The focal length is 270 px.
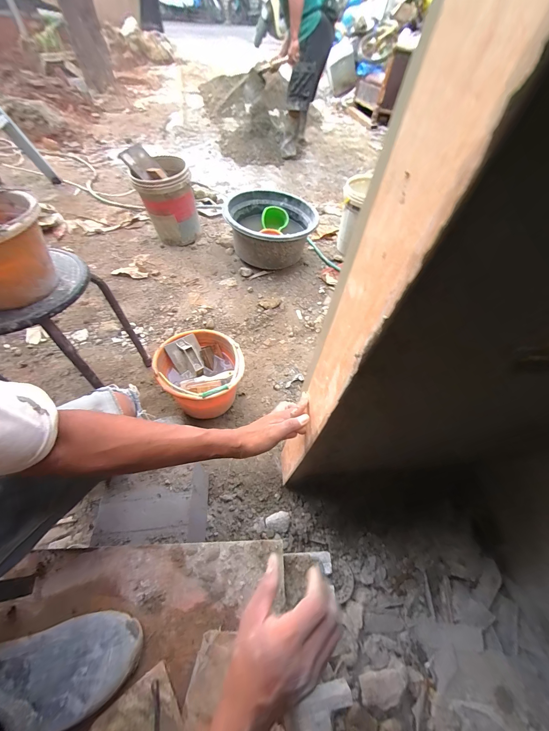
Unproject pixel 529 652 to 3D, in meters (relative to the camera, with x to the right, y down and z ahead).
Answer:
(0.694, 0.778, 0.721)

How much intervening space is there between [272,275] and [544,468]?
1.33 meters

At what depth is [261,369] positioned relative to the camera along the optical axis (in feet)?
3.75

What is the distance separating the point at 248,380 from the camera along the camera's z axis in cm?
109.7

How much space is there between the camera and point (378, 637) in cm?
69.2

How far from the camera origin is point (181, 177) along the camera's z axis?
135.0cm

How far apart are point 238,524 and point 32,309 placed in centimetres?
75.0

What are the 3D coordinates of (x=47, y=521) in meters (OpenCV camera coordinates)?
(-0.334, 0.229, 0.398)

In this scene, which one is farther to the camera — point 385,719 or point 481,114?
point 385,719

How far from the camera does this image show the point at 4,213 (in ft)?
1.96

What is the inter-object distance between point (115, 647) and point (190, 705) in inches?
5.41

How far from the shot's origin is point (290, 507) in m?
0.82

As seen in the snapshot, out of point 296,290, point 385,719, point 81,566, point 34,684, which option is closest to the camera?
point 34,684

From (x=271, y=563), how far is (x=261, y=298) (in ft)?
3.96

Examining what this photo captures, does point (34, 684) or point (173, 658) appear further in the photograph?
point (173, 658)

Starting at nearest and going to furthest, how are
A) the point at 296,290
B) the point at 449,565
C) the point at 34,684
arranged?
1. the point at 34,684
2. the point at 449,565
3. the point at 296,290

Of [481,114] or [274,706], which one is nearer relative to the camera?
[481,114]

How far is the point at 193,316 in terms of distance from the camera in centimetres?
127.0

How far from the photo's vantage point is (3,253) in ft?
1.61

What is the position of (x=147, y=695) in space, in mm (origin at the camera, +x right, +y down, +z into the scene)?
(-186, 484, 397)

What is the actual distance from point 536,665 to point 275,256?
1686 mm

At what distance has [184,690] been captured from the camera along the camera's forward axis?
1.314ft

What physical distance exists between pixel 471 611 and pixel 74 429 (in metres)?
1.06
